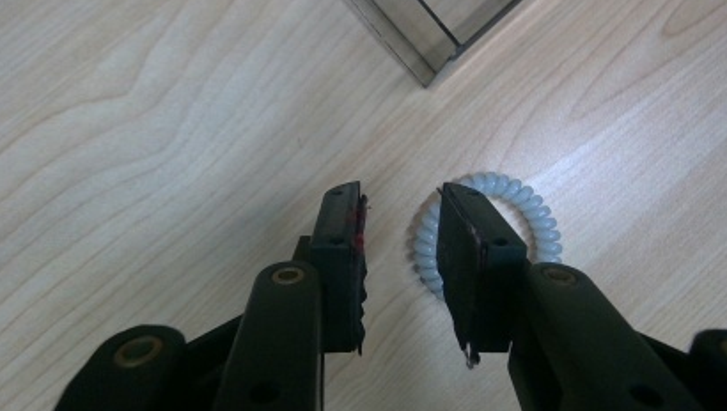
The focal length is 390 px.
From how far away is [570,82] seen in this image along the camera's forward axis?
0.146 metres

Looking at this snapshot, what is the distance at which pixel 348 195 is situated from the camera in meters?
0.096

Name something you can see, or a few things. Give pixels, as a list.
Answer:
- ring (522, 204)

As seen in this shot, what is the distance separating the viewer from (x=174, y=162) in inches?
5.61

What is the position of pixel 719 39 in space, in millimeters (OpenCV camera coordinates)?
(138, -64, 148)

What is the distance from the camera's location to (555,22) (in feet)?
0.481

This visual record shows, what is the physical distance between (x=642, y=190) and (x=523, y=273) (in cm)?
10.8

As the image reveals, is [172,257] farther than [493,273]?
Yes

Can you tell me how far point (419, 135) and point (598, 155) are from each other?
7.0 centimetres

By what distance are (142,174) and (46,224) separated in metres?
0.039

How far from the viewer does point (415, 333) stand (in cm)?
14.4

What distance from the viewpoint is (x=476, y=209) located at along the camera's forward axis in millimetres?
88

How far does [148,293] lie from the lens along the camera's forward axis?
14.2 cm

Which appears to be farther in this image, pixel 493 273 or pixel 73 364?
pixel 73 364

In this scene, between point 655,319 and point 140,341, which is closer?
point 140,341

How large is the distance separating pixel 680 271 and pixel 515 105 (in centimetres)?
9.1

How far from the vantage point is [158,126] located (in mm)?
142

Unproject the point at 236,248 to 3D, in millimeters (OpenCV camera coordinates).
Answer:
(-47, 16, 143)
